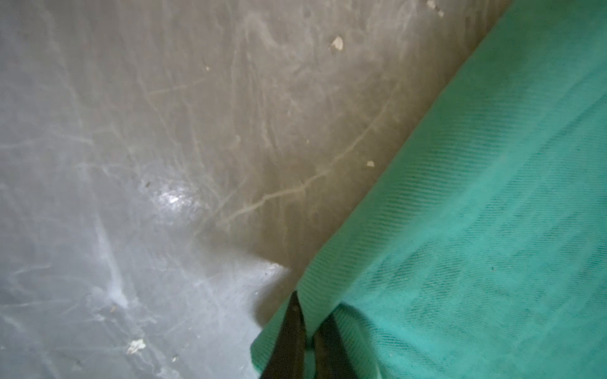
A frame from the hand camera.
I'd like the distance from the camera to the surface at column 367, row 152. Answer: Approximately 97 mm.
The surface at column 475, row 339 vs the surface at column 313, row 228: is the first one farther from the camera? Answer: Yes.
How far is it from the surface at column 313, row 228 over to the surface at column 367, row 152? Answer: Approximately 42 mm.
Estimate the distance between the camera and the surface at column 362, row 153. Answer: Approximately 96 mm.
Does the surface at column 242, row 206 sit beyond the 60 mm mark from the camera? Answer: Yes.
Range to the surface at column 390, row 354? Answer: Approximately 115 mm.
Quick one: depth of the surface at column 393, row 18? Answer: Approximately 83 mm.
